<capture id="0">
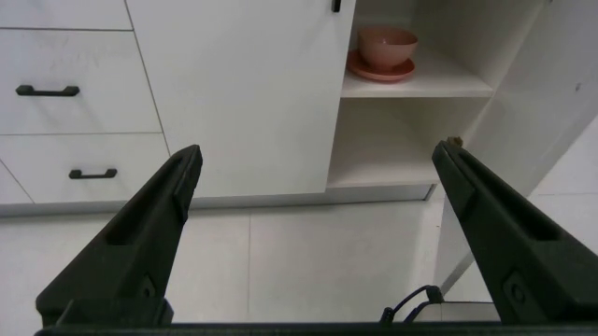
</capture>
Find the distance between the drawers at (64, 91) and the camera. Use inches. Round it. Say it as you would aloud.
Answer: twenty-two inches
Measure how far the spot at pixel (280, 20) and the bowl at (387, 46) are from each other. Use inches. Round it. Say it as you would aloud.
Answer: eleven inches
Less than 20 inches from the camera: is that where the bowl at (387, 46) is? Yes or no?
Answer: no
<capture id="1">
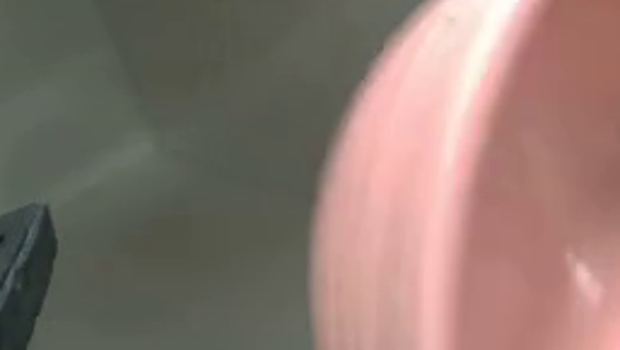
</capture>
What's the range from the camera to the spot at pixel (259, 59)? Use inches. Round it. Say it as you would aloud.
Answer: twenty-one inches
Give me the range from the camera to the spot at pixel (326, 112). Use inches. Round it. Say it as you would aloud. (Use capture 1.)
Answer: twenty inches
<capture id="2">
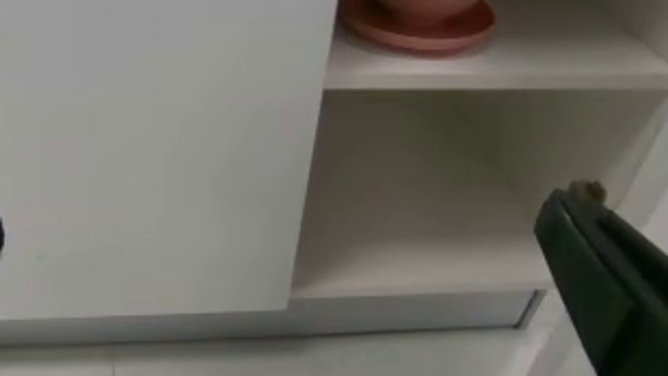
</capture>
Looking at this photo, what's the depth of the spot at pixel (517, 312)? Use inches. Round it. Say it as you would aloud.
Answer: thirty-nine inches
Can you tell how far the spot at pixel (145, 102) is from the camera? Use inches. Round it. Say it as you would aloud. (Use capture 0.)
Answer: twenty-four inches
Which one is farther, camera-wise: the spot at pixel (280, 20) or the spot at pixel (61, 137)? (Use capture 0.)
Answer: the spot at pixel (61, 137)
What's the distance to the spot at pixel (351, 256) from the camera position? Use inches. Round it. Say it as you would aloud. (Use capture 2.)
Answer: thirty-five inches
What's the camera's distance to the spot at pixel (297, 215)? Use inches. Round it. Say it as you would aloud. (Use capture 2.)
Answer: twenty-nine inches
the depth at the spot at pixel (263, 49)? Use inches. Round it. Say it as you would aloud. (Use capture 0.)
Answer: twenty-two inches
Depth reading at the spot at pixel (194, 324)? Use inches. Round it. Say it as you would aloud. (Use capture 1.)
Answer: twenty inches
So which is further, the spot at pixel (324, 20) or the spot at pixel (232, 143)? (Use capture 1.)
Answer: the spot at pixel (232, 143)
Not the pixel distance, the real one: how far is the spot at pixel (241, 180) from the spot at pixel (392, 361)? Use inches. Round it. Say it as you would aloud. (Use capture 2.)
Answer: fourteen inches
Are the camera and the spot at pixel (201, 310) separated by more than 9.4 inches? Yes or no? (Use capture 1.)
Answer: yes
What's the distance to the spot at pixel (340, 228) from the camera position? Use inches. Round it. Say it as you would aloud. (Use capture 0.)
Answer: thirty-five inches
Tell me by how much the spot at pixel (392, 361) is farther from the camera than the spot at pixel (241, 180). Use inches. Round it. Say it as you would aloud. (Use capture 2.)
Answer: eight inches
